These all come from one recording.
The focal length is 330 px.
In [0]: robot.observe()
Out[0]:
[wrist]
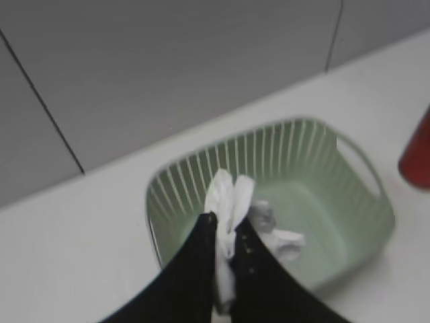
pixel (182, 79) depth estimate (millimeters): 508
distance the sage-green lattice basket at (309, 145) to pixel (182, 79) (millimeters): 213
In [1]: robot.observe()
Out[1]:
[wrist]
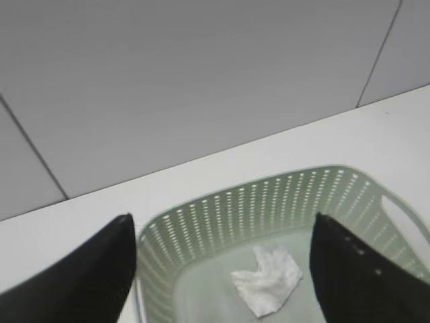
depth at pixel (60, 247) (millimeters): 380
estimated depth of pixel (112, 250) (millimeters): 97
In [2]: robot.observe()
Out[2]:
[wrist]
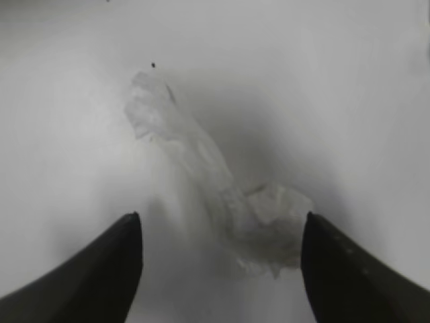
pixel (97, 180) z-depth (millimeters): 157
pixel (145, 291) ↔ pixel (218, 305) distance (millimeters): 38
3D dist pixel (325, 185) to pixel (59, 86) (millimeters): 141
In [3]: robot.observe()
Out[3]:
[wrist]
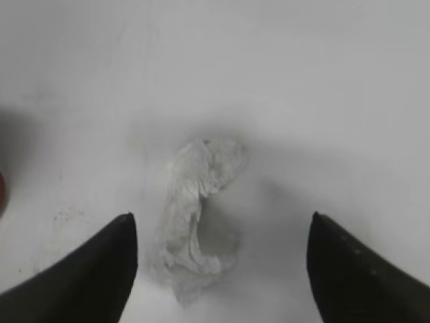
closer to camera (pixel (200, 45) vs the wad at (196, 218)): wad at (196, 218)
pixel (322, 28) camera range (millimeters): 289
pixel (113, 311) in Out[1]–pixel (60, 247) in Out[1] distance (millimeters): 321
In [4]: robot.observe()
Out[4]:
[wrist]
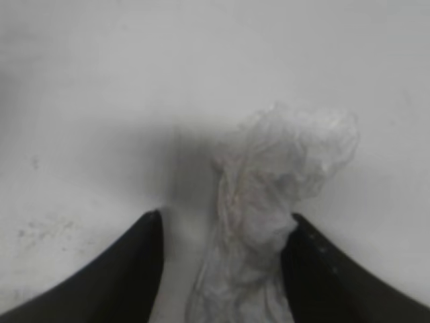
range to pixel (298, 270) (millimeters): 101
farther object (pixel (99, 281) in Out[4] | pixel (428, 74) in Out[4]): pixel (428, 74) in Out[4]
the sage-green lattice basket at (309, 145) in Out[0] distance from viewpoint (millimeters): 450
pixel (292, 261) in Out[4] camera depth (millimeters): 108
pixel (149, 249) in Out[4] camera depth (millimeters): 102
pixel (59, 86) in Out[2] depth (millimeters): 152
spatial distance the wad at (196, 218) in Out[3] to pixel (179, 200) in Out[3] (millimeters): 18
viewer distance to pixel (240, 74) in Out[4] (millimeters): 172
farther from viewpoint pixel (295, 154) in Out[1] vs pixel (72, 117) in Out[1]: pixel (295, 154) in Out[1]
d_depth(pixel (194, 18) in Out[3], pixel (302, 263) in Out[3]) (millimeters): 60
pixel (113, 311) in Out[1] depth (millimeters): 101
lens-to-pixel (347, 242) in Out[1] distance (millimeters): 96
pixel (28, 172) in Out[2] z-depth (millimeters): 152
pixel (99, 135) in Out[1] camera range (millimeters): 415
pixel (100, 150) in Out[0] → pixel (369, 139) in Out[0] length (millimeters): 434
